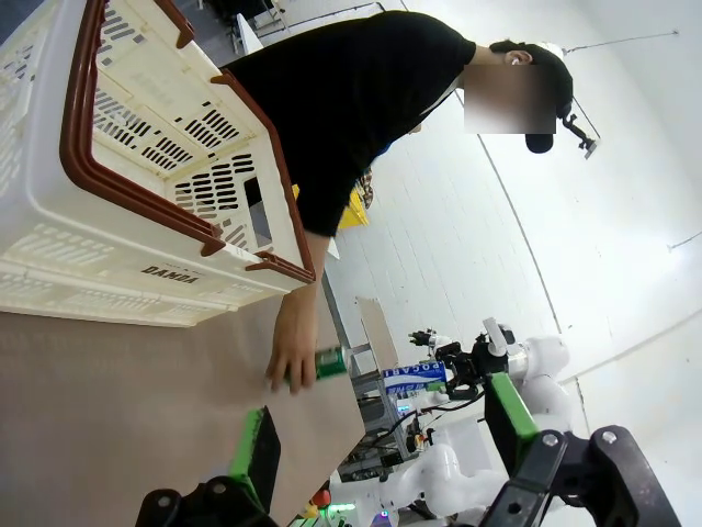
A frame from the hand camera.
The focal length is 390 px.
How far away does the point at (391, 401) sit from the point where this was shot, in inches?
Depth: 107 inches.
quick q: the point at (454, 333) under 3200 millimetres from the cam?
No.
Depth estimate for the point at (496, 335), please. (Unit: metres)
Somewhere near 0.76 metres.
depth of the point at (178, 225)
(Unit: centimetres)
That's 23 centimetres.
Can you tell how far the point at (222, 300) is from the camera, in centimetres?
About 44 centimetres.
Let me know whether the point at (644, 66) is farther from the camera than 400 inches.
No.
